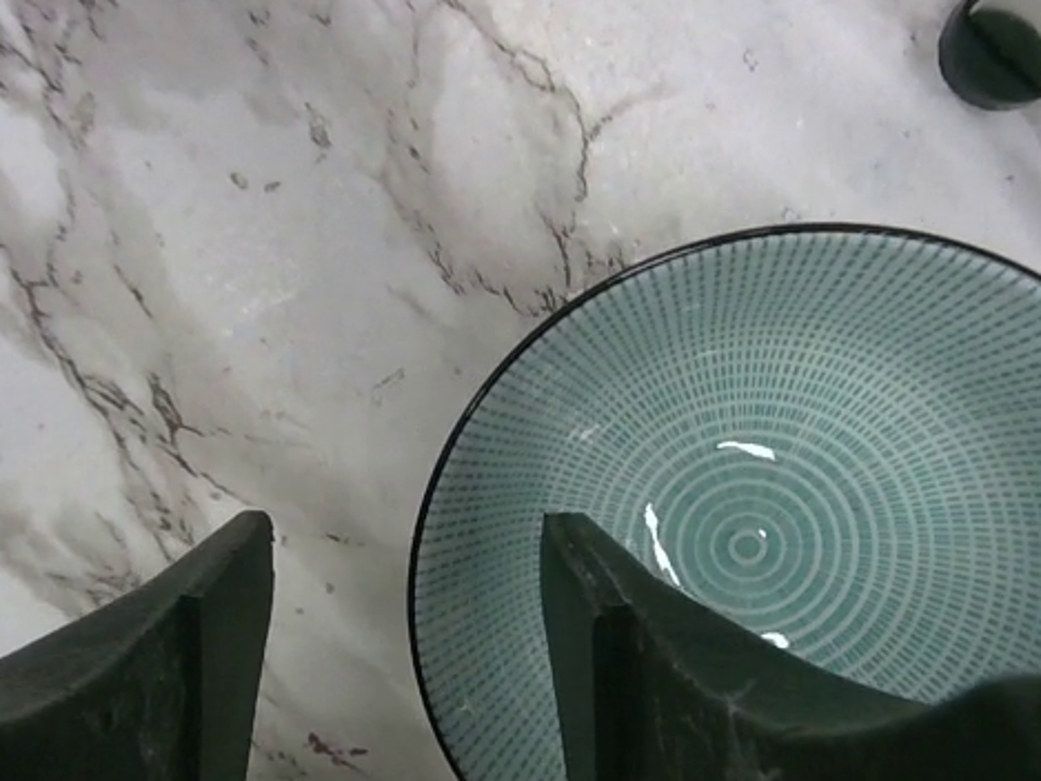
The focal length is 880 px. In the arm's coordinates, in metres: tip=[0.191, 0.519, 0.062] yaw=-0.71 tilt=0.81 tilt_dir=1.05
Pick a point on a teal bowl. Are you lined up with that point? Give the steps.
Teal bowl: pixel (868, 438)
Going straight down, the gripper lands at: (449, 488)
Error right in the image ≈ 0.078 m
Error up in the image ≈ 0.015 m
Image right, in the arm's axes = (cos(yaw), sin(yaw)) = (cos(-0.71), sin(-0.71)) = (0.758, -0.652)
Image up, in the arm's axes = (-sin(yaw), cos(yaw)) = (0.652, 0.758)
Move = error right × image right + error up × image up = 0.078 × (0.758, -0.652) + 0.015 × (0.652, 0.758) = (0.069, -0.039) m
New position = tip + move = (0.191, 0.519) + (0.069, -0.039) = (0.260, 0.480) m
Distance to move = √(0.069² + (-0.039)²) = 0.079 m
Lined up (within 0.02 m)? 0.079 ≥ 0.02, so no
